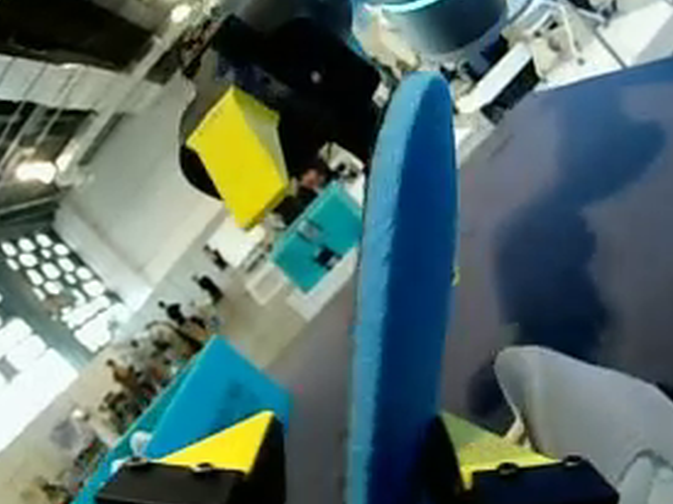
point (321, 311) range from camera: 0.991 meters
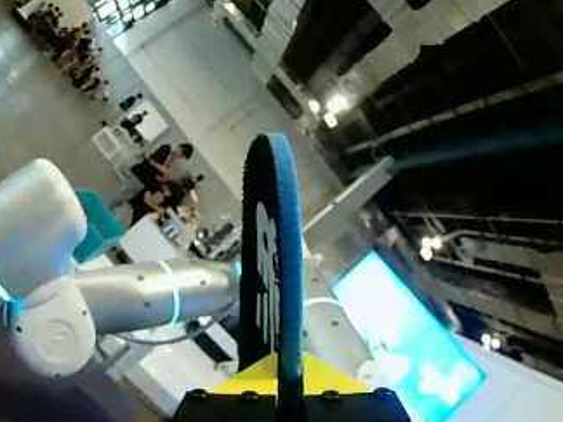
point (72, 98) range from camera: 6.459 meters
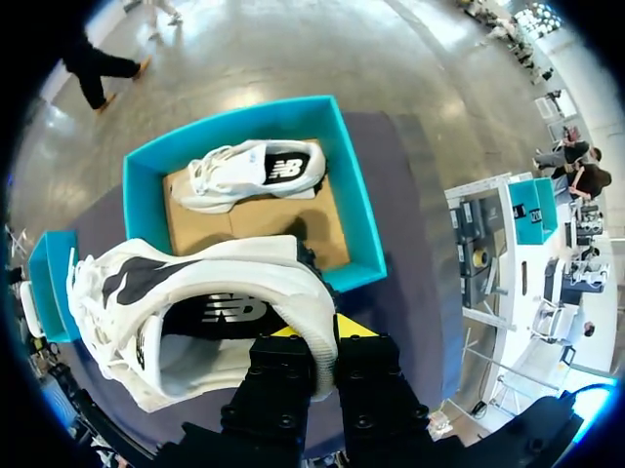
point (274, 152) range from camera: 0.329 meters
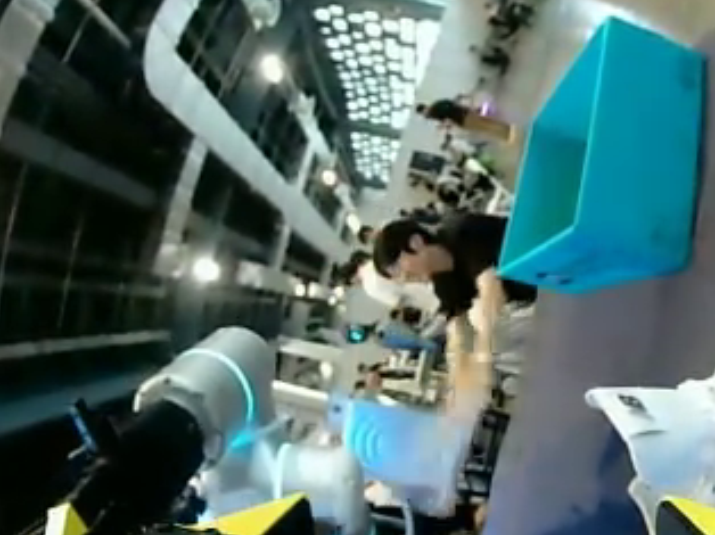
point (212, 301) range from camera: 7.541 meters
